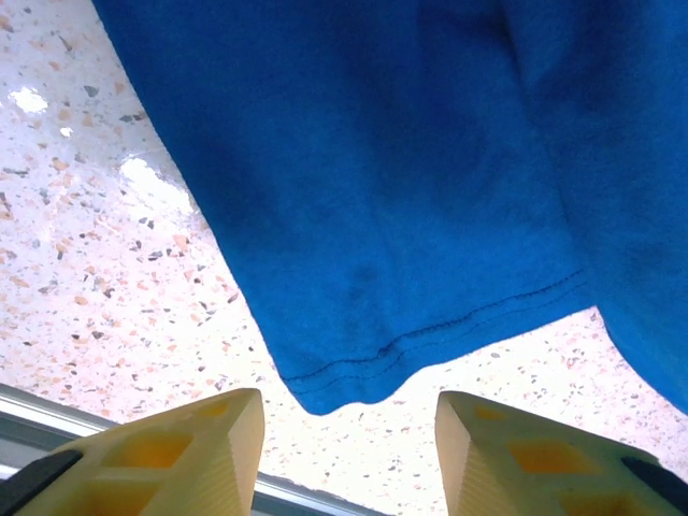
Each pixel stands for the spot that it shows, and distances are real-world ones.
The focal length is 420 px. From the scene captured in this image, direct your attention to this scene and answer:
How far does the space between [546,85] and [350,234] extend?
6.4 cm

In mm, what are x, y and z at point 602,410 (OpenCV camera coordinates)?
(126, 74, 201)

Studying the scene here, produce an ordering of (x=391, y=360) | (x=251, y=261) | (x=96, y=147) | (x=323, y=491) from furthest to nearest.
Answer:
(x=323, y=491) > (x=391, y=360) > (x=251, y=261) > (x=96, y=147)

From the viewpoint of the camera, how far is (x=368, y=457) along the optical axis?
191mm

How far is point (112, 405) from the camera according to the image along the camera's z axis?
14.9 centimetres

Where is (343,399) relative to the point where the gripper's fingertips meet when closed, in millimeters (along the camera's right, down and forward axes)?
(-1, 20, 67)

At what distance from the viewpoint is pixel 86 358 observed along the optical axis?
0.443ft

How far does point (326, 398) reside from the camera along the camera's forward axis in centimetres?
15.9

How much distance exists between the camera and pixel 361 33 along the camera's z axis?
0.314ft

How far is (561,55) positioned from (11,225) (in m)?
0.14

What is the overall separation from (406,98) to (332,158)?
24 mm

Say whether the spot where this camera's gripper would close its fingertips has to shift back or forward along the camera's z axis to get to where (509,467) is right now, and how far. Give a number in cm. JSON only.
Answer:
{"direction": "back", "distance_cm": 3.3}

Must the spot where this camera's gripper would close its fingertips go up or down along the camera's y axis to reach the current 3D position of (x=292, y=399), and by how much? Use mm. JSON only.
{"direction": "down", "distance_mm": 21}

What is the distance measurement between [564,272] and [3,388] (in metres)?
0.19

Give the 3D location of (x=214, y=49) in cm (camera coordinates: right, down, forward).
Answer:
(-2.9, -4.6, 9.3)

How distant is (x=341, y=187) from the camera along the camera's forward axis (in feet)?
0.38

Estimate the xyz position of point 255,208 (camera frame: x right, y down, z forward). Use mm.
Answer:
(-24, -13, 114)

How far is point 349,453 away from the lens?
0.614 ft

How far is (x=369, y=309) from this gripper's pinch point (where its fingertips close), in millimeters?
48

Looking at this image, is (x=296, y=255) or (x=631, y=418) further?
(x=631, y=418)

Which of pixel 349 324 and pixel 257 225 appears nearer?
pixel 257 225

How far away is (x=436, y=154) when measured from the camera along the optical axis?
0.12 metres

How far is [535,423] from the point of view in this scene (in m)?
0.07

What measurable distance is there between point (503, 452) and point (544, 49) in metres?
0.09

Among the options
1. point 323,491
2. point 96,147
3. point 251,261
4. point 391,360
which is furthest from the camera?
point 323,491
